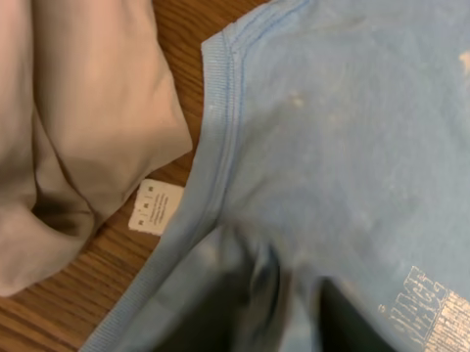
How far off are the gripper fingertips from the small white tag at <159, 195>? Give it in centimetres. A rough figure will do. Just the number.
9

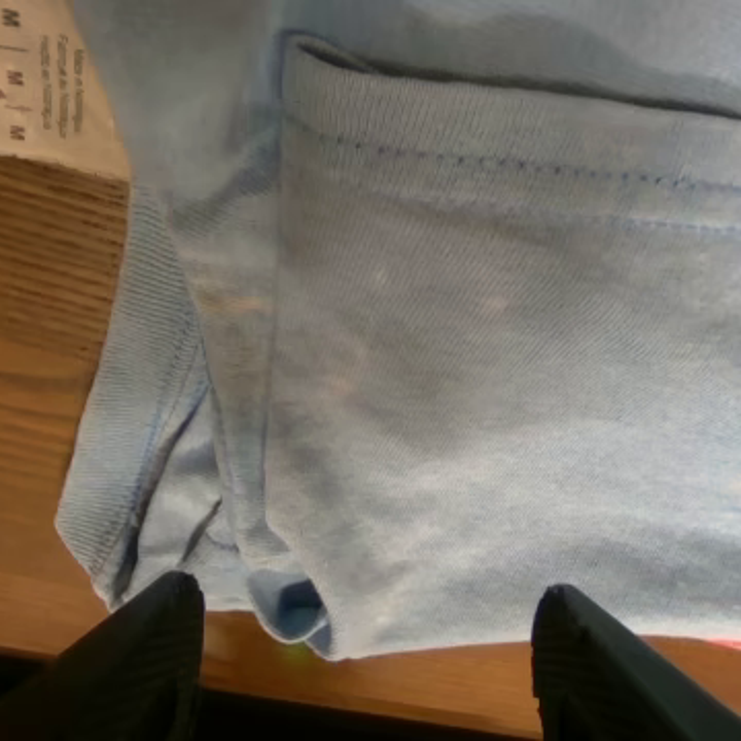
How far off are the gripper fingertips from the small white tag at <44, 103>? Give it in centimetres. A rough figure will do. Just the number.
9

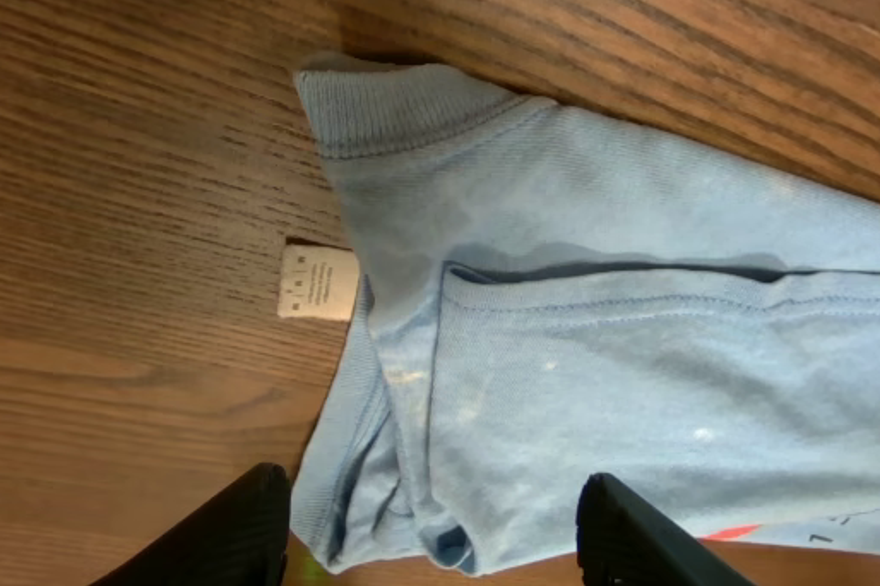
How far off are the gripper fingertips from the small white tag at <321, 269>? Give it in centimetres. A rough figure will do. Just the number.
9

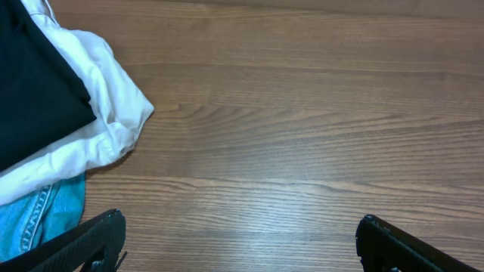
How far off are the gripper fingertips from the black garment at <46, 110>? Give it in centimetres. A rough figure will do. Just the number.
28

